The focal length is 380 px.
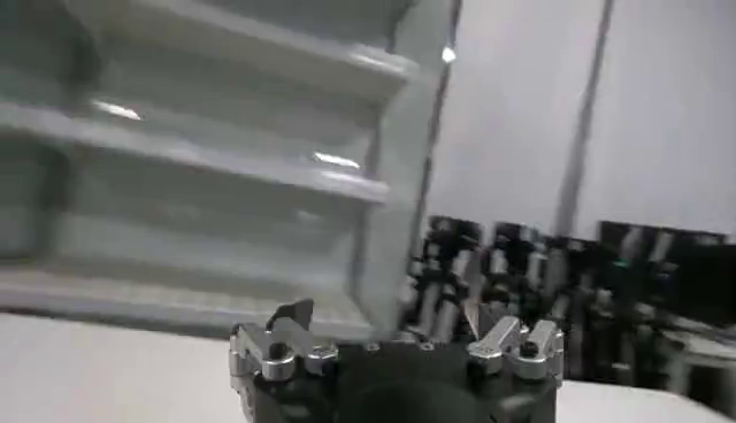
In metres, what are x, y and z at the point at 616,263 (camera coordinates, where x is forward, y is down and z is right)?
(1.256, 0.158, 0.826)

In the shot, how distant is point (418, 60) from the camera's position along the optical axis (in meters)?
1.093

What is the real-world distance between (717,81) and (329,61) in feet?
7.755

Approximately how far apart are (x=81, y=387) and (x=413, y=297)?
1.016 m

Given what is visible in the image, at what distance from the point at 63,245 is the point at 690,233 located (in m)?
2.225

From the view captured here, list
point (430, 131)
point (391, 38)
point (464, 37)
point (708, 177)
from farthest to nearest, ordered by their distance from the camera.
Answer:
point (708, 177), point (464, 37), point (391, 38), point (430, 131)

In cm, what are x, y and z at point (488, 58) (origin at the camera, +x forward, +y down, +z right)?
(176.6, -74.1, 55.6)

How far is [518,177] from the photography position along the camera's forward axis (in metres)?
1.826

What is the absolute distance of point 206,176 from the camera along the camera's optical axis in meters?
1.233

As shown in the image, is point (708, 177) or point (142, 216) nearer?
point (142, 216)

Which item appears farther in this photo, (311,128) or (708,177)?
(708,177)

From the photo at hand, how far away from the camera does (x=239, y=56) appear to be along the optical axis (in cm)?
116.1

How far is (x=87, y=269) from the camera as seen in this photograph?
102.9cm

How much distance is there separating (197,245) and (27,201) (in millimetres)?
443

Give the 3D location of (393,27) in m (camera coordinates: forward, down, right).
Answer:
(1.399, -0.701, 0.091)

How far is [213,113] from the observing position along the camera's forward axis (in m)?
1.265

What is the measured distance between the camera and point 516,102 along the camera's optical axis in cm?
181.3

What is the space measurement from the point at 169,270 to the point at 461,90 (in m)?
1.397

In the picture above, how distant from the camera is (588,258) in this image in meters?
1.350

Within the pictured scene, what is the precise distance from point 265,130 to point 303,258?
46.2cm

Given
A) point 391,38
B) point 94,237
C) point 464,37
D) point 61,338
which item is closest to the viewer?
point 61,338

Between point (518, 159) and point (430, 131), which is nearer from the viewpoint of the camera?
point (430, 131)

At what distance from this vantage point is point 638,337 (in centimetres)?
136.6
